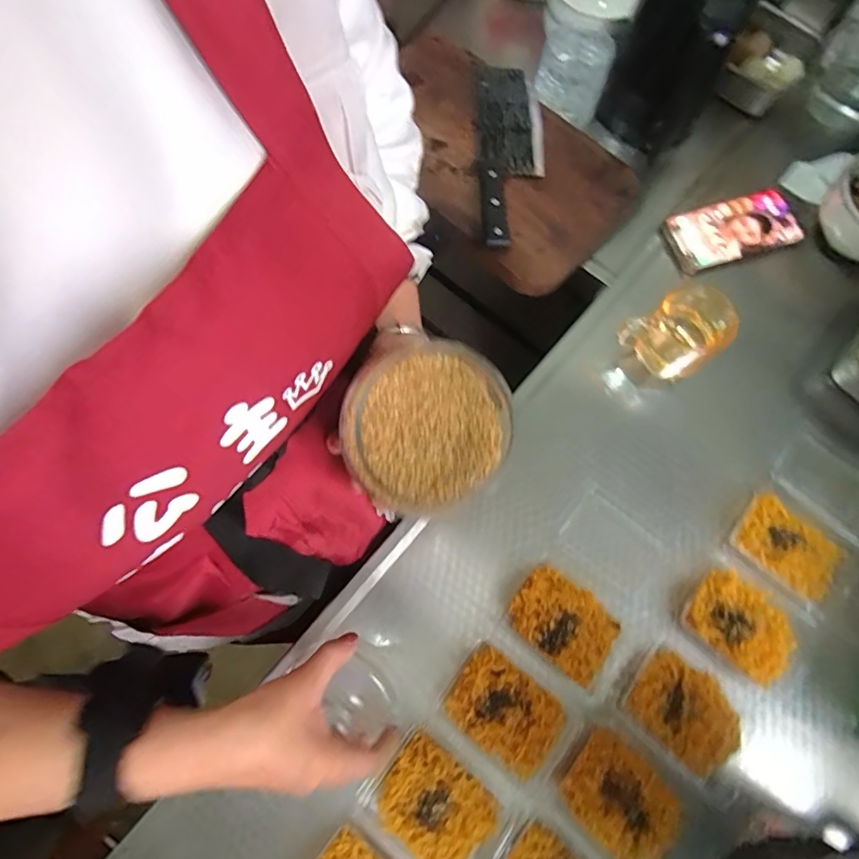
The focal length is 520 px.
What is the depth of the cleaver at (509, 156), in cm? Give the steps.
Edge pixels: (500, 67), (508, 247)
Actual size across the line of sight ≈ 21.4 cm
Size in the image = √((508 - 500)² + (247 - 67)²) = 180 px
Distance = focal length · actual size / size in the image = 520 · 21.4 / 180 = 61.8 cm
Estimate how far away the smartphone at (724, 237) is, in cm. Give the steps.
Edge pixels: (668, 250), (793, 213)
Actual size across the line of sight ≈ 15.7 cm
Size in the image = √((793 - 668)² + (250 - 213)²) = 130 px
Distance = focal length · actual size / size in the image = 520 · 15.7 / 130 = 62.8 cm
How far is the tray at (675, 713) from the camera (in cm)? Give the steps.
Edge pixels: (639, 667), (735, 753)
Actual size across the line of sight ≈ 11.5 cm
Size in the image = √((735 - 639)² + (753 - 667)²) = 129 px
Distance = focal length · actual size / size in the image = 520 · 11.5 / 129 = 46.4 cm
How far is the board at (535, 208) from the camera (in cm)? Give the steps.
Edge pixels: (400, 52), (622, 225)
Actual size across the line of sight ≈ 34.3 cm
Size in the image = √((622 - 400)² + (225 - 52)²) = 281 px
Distance = focal length · actual size / size in the image = 520 · 34.3 / 281 = 63.5 cm
